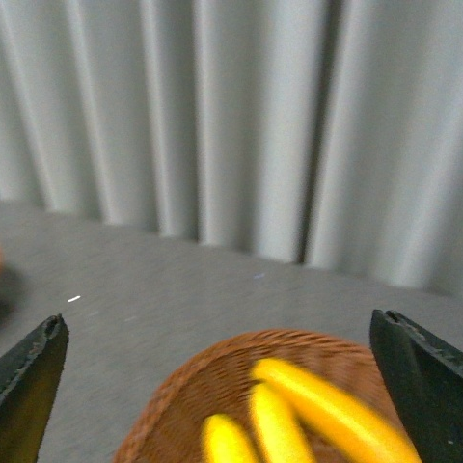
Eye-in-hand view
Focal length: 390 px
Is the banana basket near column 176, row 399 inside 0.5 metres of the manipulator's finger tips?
Yes
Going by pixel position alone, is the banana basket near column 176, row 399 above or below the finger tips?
Below
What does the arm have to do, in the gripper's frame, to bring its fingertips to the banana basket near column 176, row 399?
0.008 metres left, 0.219 metres down, 0.141 metres forward
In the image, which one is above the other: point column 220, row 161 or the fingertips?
Point column 220, row 161
